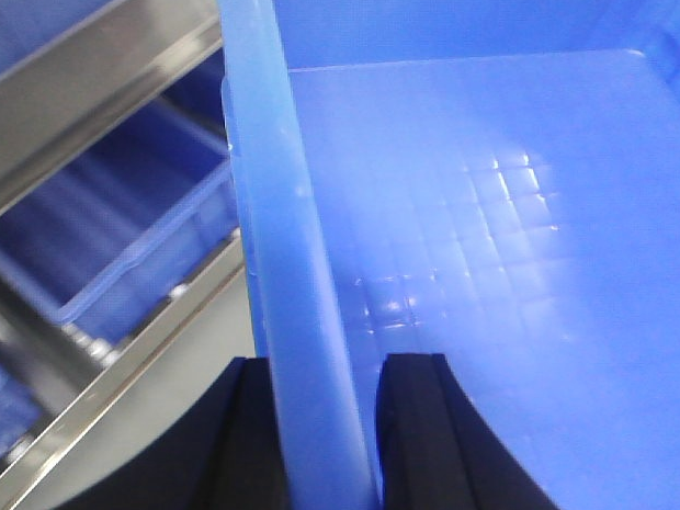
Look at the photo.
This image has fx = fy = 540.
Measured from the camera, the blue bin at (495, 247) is 31.1 centimeters away.
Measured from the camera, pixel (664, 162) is 34.9 centimeters away.
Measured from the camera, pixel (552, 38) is 36.4 centimeters away.
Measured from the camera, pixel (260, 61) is 13.2 centimeters away.
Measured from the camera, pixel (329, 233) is 30.3 centimeters away.
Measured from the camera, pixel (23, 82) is 43.4 centimeters away.
